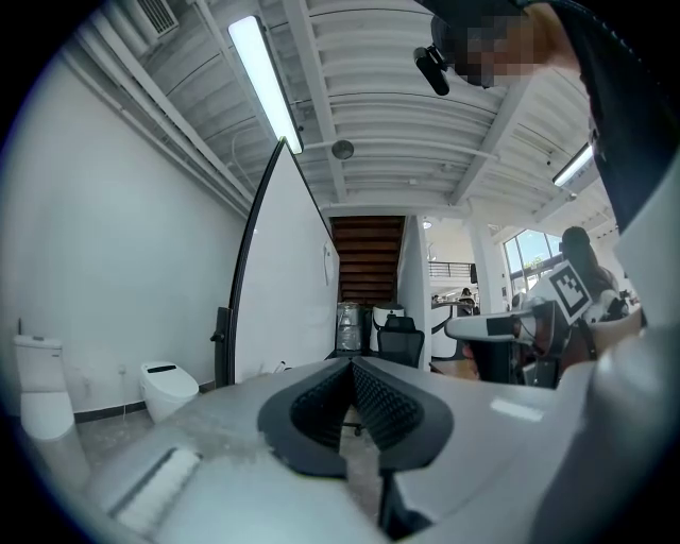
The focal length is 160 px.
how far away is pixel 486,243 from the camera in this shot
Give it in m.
1.848 metres
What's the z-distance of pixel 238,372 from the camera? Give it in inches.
12.3 inches
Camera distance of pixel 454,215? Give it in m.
2.115 metres
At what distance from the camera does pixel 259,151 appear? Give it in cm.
158.0 centimetres
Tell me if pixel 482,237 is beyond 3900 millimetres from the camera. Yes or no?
no
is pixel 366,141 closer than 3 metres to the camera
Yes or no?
yes
